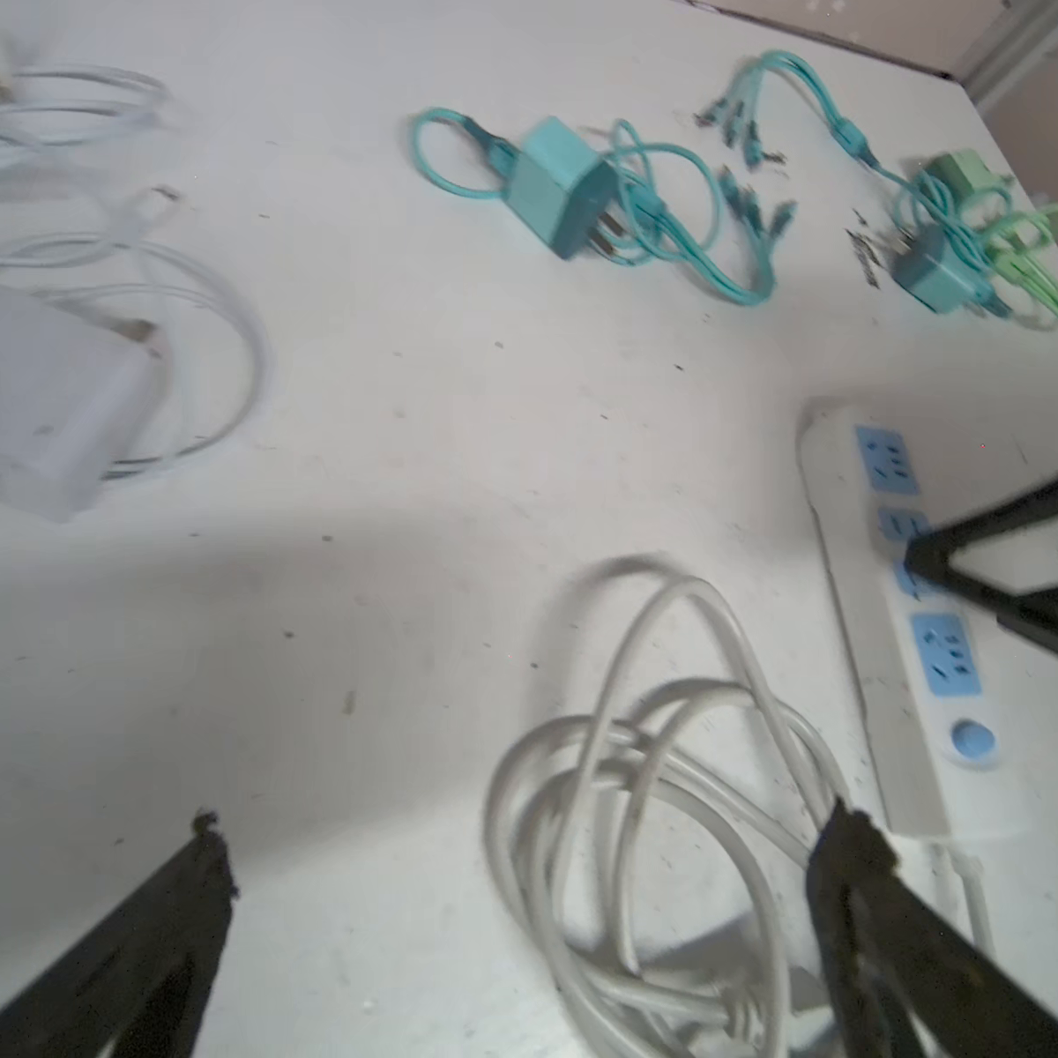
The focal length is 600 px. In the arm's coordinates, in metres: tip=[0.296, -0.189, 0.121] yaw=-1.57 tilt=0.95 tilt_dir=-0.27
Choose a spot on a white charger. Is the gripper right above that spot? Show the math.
White charger: pixel (22, 404)
Spot straight below the gripper: (385, 836)
Error right in the image ~ -0.115 m
Error up in the image ~ 0.101 m
Image right, in the arm's axes = (cos(yaw), sin(yaw)) = (cos(-1.57), sin(-1.57)) = (0.001, -1.000)
Image up, in the arm's axes = (-sin(yaw), cos(yaw)) = (1.000, 0.001)
Move = error right * image right + error up * image up = -0.115 * (0.001, -1.000) + 0.101 * (1.000, 0.001) = (0.101, 0.115) m
Target = tip + move = (0.296, -0.189) + (0.101, 0.115) = (0.397, -0.074) m
Distance to move = sqrt(0.101**2 + 0.115**2) = 0.153 m
Lined up (within 0.02 m)? 0.153 >= 0.02, so no
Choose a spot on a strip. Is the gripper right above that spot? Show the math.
Strip: pixel (864, 677)
Spot straight below the gripper: (385, 836)
Error right in the image ~ 0.213 m
Error up in the image ~ 0.058 m
Image right, in the arm's axes = (cos(yaw), sin(yaw)) = (cos(-1.57), sin(-1.57)) = (0.001, -1.000)
Image up, in the arm's axes = (-sin(yaw), cos(yaw)) = (1.000, 0.001)
Move = error right * image right + error up * image up = 0.213 * (0.001, -1.000) + 0.058 * (1.000, 0.001) = (0.058, -0.213) m
Target = tip + move = (0.296, -0.189) + (0.058, -0.213) = (0.354, -0.402) m
Distance to move = sqrt(0.058**2 + (-0.213)**2) = 0.221 m
Lined up (within 0.02 m)? 0.221 >= 0.02, so no
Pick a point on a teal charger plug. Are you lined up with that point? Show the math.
Teal charger plug: pixel (557, 192)
Spot straight below the gripper: (385, 836)
Error right in the image ~ 0.051 m
Error up in the image ~ 0.251 m
Image right, in the arm's axes = (cos(yaw), sin(yaw)) = (cos(-1.57), sin(-1.57)) = (0.001, -1.000)
Image up, in the arm's axes = (-sin(yaw), cos(yaw)) = (1.000, 0.001)
Move = error right * image right + error up * image up = 0.051 * (0.001, -1.000) + 0.251 * (1.000, 0.001) = (0.251, -0.051) m
Target = tip + move = (0.296, -0.189) + (0.251, -0.051) = (0.547, -0.240) m
Distance to move = sqrt(0.251**2 + (-0.051)**2) = 0.256 m
Lined up (within 0.02 m)? 0.256 >= 0.02, so no
